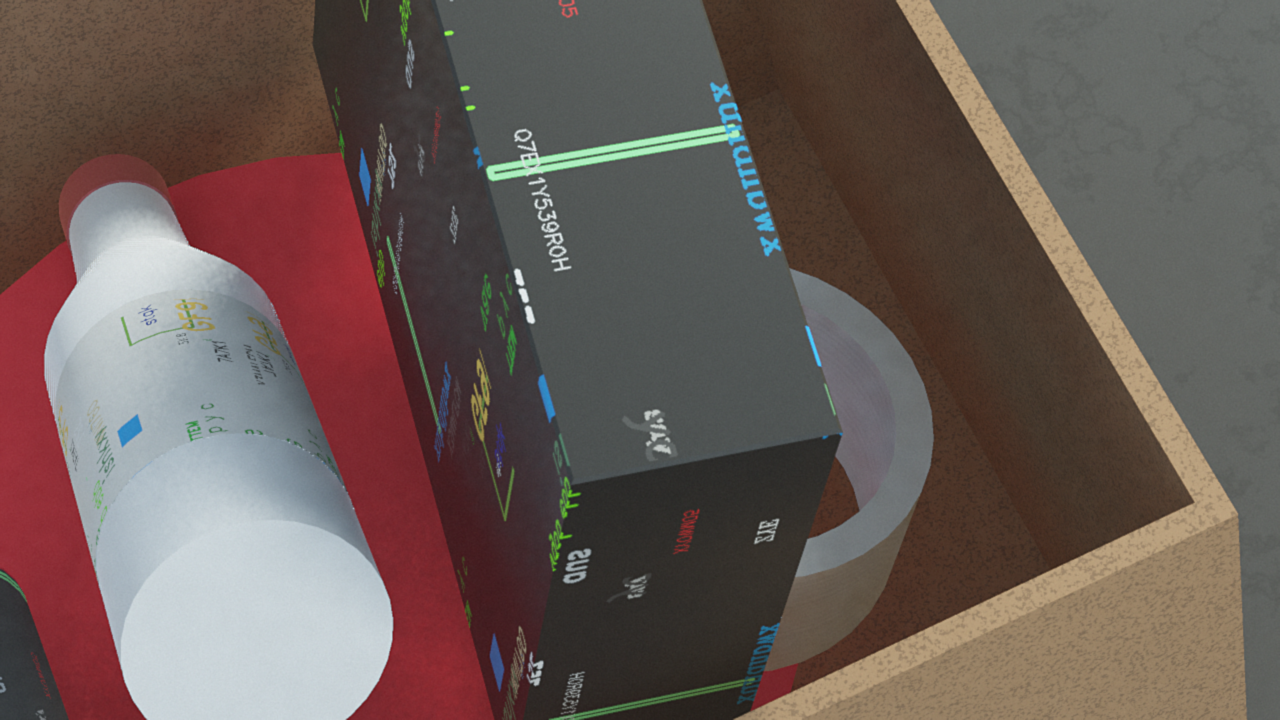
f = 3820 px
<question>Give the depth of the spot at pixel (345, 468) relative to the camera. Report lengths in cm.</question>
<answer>About 102.9 cm</answer>
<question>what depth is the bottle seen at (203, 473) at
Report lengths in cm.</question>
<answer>About 84.0 cm</answer>
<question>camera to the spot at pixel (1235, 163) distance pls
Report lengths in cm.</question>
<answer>About 113.8 cm</answer>
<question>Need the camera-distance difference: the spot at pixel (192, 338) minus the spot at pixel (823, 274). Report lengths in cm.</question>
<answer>About -24.2 cm</answer>
